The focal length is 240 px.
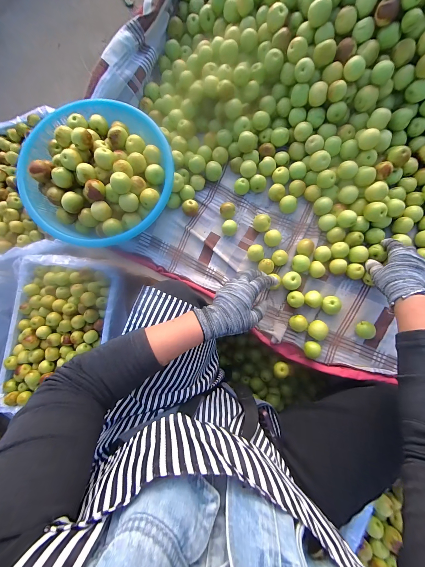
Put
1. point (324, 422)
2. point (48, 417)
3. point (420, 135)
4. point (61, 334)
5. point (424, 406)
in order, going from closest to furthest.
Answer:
1. point (48, 417)
2. point (424, 406)
3. point (324, 422)
4. point (420, 135)
5. point (61, 334)

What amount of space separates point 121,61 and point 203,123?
18.9 cm

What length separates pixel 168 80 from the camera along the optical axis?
1.695 ft

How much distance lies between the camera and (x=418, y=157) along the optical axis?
442 millimetres

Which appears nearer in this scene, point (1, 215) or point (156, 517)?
point (156, 517)

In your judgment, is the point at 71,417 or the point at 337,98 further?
the point at 337,98

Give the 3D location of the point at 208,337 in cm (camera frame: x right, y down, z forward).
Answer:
(-0.6, 7.5, 33.1)

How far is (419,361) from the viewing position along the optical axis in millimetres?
287

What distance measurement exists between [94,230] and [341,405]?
559 mm

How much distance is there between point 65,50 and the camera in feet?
3.17

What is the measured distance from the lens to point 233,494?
182mm

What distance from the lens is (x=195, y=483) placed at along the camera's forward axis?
18.7 cm

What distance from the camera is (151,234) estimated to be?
506mm

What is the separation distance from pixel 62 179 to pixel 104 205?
8.9 centimetres

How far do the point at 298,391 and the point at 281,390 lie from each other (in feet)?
0.19

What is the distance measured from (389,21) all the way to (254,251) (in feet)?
1.36

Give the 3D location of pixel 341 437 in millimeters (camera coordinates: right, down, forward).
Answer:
(217, 258, 396)

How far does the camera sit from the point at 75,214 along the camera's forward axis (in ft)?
1.46

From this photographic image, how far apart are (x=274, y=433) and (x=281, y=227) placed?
1.255ft

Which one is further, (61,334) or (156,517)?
(61,334)

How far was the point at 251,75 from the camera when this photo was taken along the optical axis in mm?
450

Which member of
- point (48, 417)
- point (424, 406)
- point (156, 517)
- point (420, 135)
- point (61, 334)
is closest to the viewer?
point (156, 517)

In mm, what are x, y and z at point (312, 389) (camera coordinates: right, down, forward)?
(259, 273, 612)
